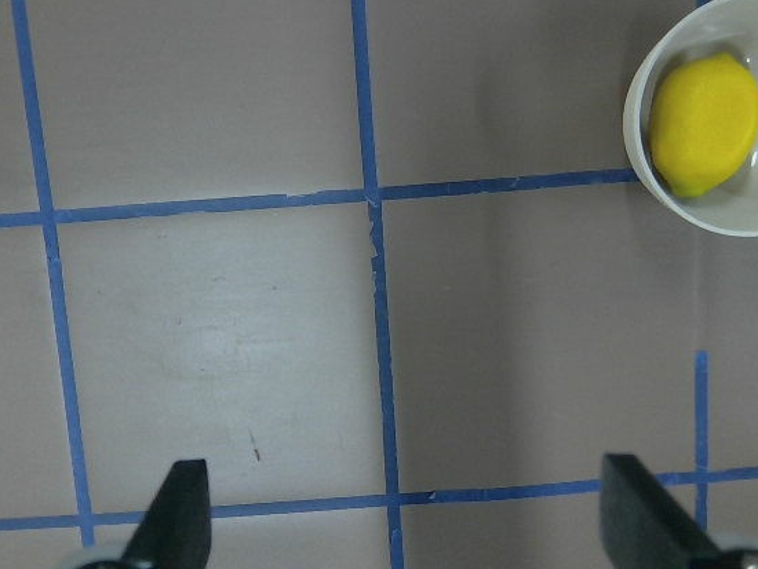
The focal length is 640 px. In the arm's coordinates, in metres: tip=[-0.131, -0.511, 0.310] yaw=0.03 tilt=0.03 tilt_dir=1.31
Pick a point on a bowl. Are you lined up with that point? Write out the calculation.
Bowl: at (743, 25)
Going straight down, the gripper lands at: (367, 282)
Gap right in the picture ≈ 0.250 m
Gap up in the picture ≈ 0.172 m
Picture right, in the arm's axes = (cos(yaw), sin(yaw)) = (cos(0.03), sin(0.03)) = (1.000, 0.030)
Picture up, in the arm's axes = (-sin(yaw), cos(yaw)) = (-0.030, 1.000)
Move = gap right × picture right + gap up × picture up = 0.250 × (1.000, 0.030) + 0.172 × (-0.030, 1.000) = (0.245, 0.179) m
Goal = tip + move = (-0.131, -0.511) + (0.245, 0.179) = (0.114, -0.332) m
Length of the move = √(0.245² + 0.179²) = 0.303 m
Lined up (within 0.02 m)? 0.303 ≥ 0.02, so no
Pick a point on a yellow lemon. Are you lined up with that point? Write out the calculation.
Yellow lemon: at (707, 101)
Going straight down, the gripper lands at: (367, 282)
Gap right in the picture ≈ 0.217 m
Gap up in the picture ≈ 0.121 m
Picture right, in the arm's axes = (cos(yaw), sin(yaw)) = (cos(0.03), sin(0.03)) = (1.000, 0.030)
Picture up, in the arm's axes = (-sin(yaw), cos(yaw)) = (-0.030, 1.000)
Move = gap right × picture right + gap up × picture up = 0.217 × (1.000, 0.030) + 0.121 × (-0.030, 1.000) = (0.213, 0.128) m
Goal = tip + move = (-0.131, -0.511) + (0.213, 0.128) = (0.082, -0.383) m
Length of the move = √(0.213² + 0.128²) = 0.249 m
Lined up (within 0.02 m)? 0.249 ≥ 0.02, so no
